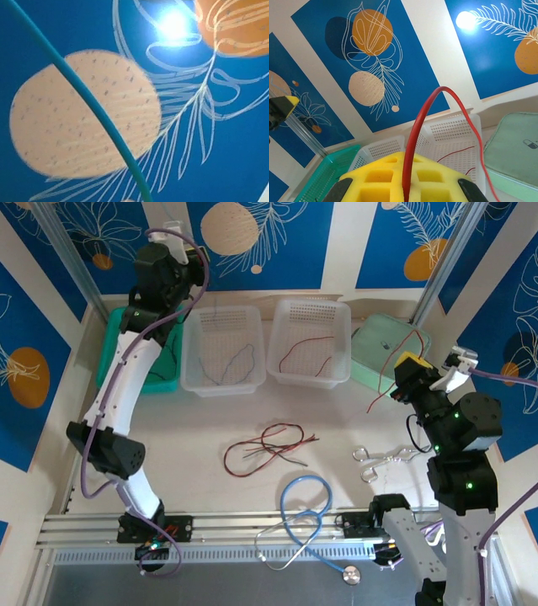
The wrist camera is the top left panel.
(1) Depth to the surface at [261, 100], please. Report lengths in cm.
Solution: Approximately 42.7cm.
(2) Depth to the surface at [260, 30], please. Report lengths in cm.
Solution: Approximately 37.7cm.
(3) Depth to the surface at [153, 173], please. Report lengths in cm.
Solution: Approximately 44.5cm.
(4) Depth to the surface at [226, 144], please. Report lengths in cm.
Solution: Approximately 45.0cm.
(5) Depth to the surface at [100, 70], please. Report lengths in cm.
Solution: Approximately 35.5cm.
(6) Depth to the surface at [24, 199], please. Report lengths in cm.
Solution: Approximately 41.4cm.
